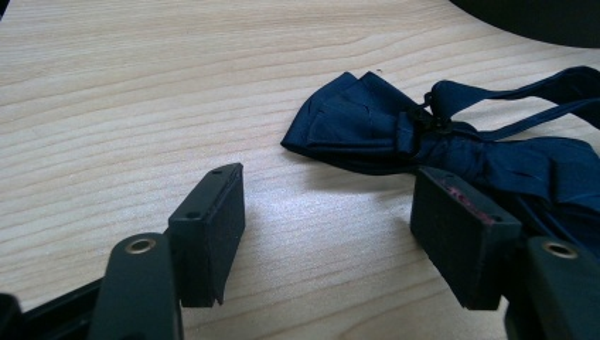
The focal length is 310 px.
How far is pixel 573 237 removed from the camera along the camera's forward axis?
3.48 inches

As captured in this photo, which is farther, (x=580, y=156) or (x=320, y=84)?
(x=320, y=84)

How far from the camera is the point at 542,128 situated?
0.13 m

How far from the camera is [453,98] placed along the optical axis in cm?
10.4

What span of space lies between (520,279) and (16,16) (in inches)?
9.60

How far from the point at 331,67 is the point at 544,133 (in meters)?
0.10

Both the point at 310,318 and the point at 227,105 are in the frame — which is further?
the point at 227,105

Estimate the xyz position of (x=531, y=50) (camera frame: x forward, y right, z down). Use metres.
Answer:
(0.155, 0.117, -0.061)

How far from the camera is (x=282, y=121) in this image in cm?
12.9

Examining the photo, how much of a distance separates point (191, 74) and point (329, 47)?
0.224 ft

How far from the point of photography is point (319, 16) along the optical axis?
167 mm

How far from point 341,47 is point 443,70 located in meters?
0.05

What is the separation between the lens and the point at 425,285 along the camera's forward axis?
97 mm

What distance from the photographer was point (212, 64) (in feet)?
0.48

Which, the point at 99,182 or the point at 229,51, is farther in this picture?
the point at 229,51

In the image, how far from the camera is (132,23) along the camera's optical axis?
0.16 metres

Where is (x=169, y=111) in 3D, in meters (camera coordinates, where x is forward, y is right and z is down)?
(0.132, -0.056, -0.025)

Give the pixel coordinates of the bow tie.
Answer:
(395, 128)
